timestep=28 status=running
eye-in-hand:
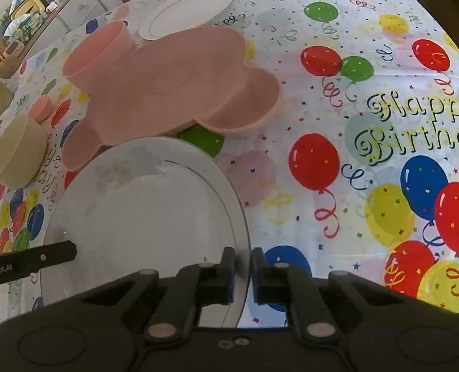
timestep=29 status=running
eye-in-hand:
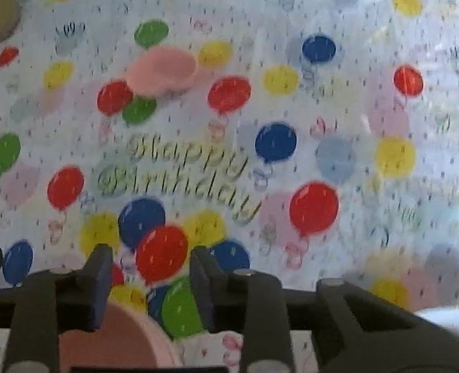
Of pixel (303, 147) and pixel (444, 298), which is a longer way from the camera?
pixel (303, 147)
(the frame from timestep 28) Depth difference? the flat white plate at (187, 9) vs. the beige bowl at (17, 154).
9 centimeters
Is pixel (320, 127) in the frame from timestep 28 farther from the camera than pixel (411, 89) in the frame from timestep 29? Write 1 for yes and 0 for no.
0
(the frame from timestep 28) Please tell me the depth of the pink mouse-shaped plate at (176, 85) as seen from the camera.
28 centimeters
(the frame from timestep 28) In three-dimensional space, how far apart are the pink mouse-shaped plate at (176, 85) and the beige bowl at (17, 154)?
23 centimeters
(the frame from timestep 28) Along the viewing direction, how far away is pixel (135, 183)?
20 centimeters
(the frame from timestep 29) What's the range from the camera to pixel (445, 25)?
44 centimeters
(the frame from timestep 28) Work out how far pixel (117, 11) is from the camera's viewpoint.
46 centimeters
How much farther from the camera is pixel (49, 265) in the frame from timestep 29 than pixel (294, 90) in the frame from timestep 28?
11 centimeters
